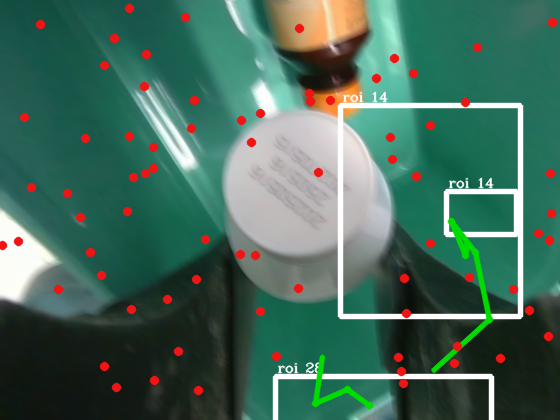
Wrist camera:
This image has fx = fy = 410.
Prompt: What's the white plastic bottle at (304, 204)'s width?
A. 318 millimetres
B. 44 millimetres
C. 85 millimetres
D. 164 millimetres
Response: B. 44 millimetres

